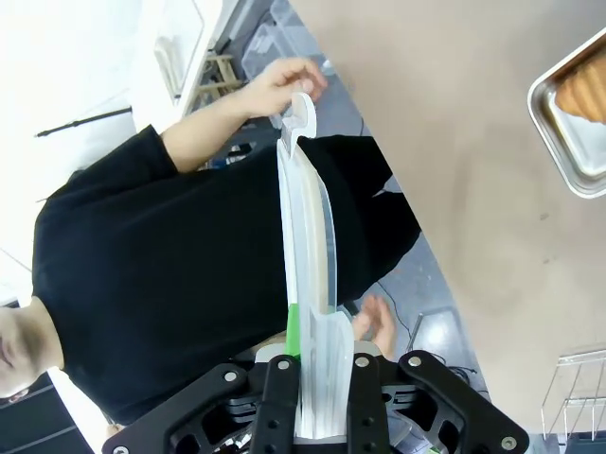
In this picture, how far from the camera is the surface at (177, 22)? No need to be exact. Its depth is about 0.88 m.
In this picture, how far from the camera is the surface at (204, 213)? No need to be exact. Its depth is about 0.50 m.
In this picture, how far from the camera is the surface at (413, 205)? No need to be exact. Its depth is about 0.49 m.
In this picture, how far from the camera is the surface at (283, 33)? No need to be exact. Its depth is about 1.66 m.
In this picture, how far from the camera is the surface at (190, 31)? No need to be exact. Its depth is about 0.83 m.
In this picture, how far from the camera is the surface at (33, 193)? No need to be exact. Its depth is about 2.40 m.
